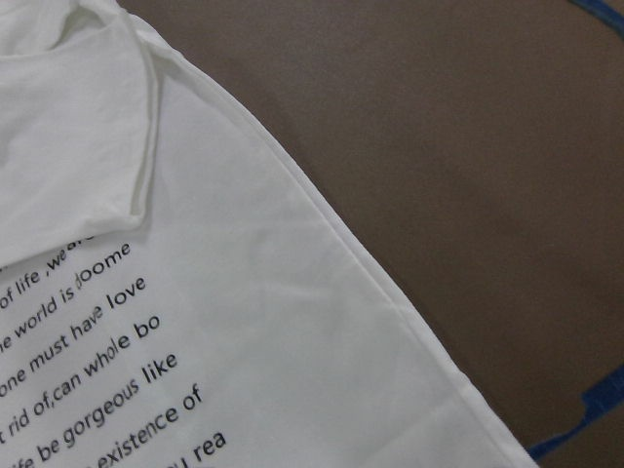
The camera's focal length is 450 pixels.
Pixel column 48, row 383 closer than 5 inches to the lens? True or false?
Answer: false
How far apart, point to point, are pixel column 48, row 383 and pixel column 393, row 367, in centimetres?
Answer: About 19.5 centimetres.
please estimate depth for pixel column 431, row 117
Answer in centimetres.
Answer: I'd estimate 22.7 centimetres.
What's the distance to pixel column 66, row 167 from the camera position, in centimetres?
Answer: Roughly 28.9 centimetres from the viewpoint.
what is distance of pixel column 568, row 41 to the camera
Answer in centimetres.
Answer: Somewhere near 21.7 centimetres.
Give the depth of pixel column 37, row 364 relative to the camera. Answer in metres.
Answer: It's about 0.261 metres away.
